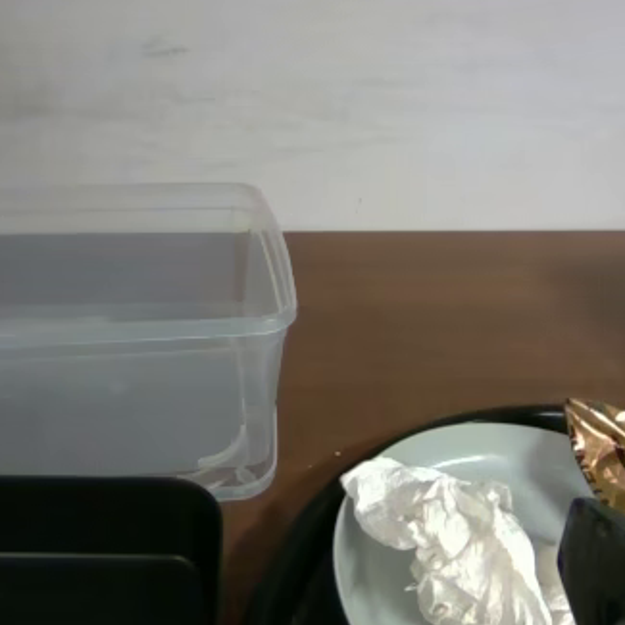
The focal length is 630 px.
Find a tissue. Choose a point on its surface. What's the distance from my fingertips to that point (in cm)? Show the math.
Where the fingertips would meet: at (256, 536), depth ~ 9.5 cm
Tissue: at (435, 514), depth ~ 28.0 cm
Ahead = object depth - fingertip depth = 28.0 - 9.5 = 18.5 cm
Right of the fingertips ~ 7.8 cm
Down from the fingertips ~ 5.6 cm
Distance = sqrt(ahead**2 + right**2 + down**2) = sqrt(18.5**2 + 7.8**2 + 5.6**2) = 20.8 cm
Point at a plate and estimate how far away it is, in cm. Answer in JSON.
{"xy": [512, 454], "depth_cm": 33.7}
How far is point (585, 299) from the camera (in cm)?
52.3
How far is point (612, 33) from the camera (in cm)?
55.6
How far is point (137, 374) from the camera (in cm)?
28.2
